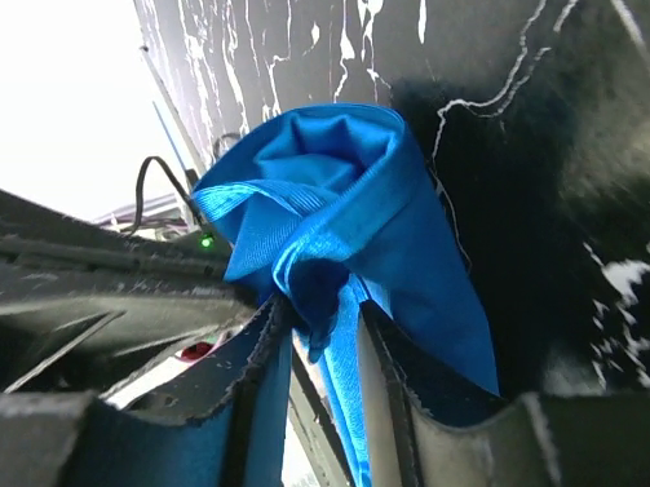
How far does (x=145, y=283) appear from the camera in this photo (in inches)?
5.05

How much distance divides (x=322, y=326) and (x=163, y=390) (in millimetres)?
63

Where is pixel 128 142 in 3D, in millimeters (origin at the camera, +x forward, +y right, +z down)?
(750, -293, -150)

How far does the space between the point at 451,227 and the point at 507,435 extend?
0.314 feet

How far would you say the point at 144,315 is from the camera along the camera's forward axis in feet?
0.447

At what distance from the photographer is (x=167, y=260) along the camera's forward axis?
13.2 centimetres

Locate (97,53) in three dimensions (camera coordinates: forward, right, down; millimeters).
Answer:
(618, -281, -235)

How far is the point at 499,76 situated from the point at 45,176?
774mm

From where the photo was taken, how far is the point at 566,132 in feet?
0.282

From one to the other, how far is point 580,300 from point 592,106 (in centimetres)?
3.7

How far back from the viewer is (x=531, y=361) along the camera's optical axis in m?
0.118

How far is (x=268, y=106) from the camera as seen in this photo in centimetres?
23.4

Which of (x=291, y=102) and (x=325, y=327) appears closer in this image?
(x=325, y=327)

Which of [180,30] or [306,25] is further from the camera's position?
[180,30]

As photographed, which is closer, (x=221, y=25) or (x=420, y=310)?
(x=420, y=310)

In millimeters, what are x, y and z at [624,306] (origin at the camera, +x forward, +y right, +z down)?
(88, 52, 11)

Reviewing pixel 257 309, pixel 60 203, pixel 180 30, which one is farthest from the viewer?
pixel 60 203

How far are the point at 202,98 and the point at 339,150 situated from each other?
0.857 feet

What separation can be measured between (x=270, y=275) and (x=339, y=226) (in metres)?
0.028

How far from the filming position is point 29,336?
0.483 ft

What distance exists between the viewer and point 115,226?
826 millimetres

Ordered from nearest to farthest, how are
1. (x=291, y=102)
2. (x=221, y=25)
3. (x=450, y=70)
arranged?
(x=450, y=70) → (x=291, y=102) → (x=221, y=25)

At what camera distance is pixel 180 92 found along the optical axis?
0.455 m
